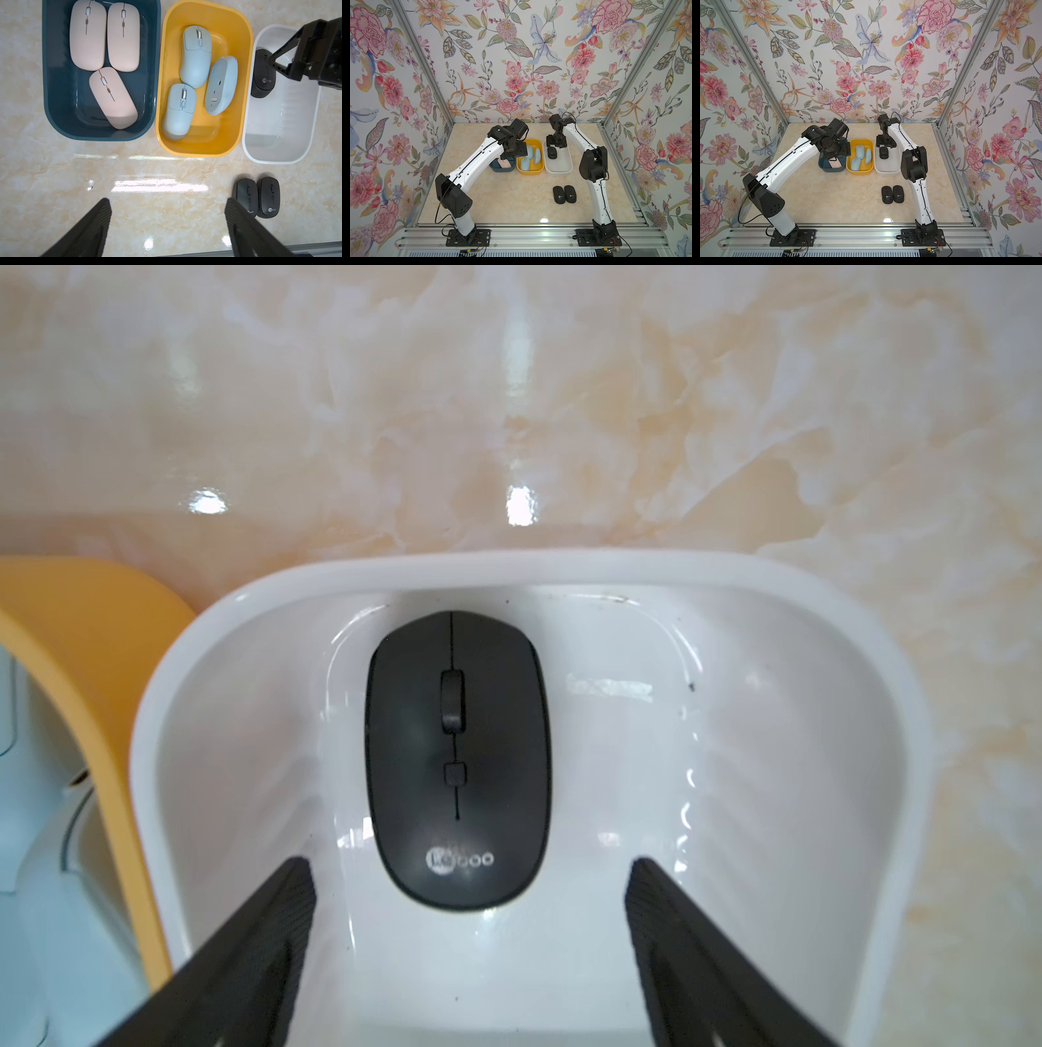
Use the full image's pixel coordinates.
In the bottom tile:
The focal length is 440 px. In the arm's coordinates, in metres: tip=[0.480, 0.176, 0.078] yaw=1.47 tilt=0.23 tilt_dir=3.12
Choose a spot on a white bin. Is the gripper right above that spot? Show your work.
White bin: at (535, 567)
Going straight down, the gripper lands at: (475, 799)
Error right in the image: about 0.010 m
Error up in the image: about 0.065 m
Image right, in the arm's axes = (cos(yaw), sin(yaw)) = (cos(1.47), sin(1.47)) = (0.101, 0.995)
Image up, in the arm's axes = (-sin(yaw), cos(yaw)) = (-0.995, 0.101)
Move = error right * image right + error up * image up = 0.010 * (0.101, 0.995) + 0.065 * (-0.995, 0.101) = (-0.064, 0.017) m
New position = tip + move = (0.480, 0.176) + (-0.064, 0.017) = (0.416, 0.193) m
Length of the move = sqrt((-0.064)^2 + 0.017^2) = 0.066 m
Lined up (within 0.02 m)? 0.066 >= 0.02, so no
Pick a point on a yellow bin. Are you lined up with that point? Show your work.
Yellow bin: at (63, 616)
Going straight down, the gripper lands at: (475, 799)
Error right in the image: about -0.090 m
Error up in the image: about 0.053 m
Image right, in the arm's axes = (cos(yaw), sin(yaw)) = (cos(1.47), sin(1.47)) = (0.101, 0.995)
Image up, in the arm's axes = (-sin(yaw), cos(yaw)) = (-0.995, 0.101)
Move = error right * image right + error up * image up = -0.090 * (0.101, 0.995) + 0.053 * (-0.995, 0.101) = (-0.062, -0.084) m
New position = tip + move = (0.480, 0.176) + (-0.062, -0.084) = (0.418, 0.092) m
Length of the move = sqrt((-0.062)^2 + (-0.084)^2) = 0.104 m
Lined up (within 0.02 m)? 0.104 >= 0.02, so no
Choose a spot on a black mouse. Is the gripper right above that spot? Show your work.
Black mouse: at (456, 758)
Going straight down, the gripper lands at: (475, 799)
Error right in the image: about -0.005 m
Error up in the image: about 0.012 m
Image right, in the arm's axes = (cos(yaw), sin(yaw)) = (cos(1.47), sin(1.47)) = (0.101, 0.995)
Image up, in the arm's axes = (-sin(yaw), cos(yaw)) = (-0.995, 0.101)
Move = error right * image right + error up * image up = -0.005 * (0.101, 0.995) + 0.012 * (-0.995, 0.101) = (-0.012, -0.004) m
New position = tip + move = (0.480, 0.176) + (-0.012, -0.004) = (0.468, 0.172) m
Length of the move = sqrt((-0.012)^2 + (-0.004)^2) = 0.013 m
Lined up (within 0.02 m)? 0.013 < 0.02, so yes
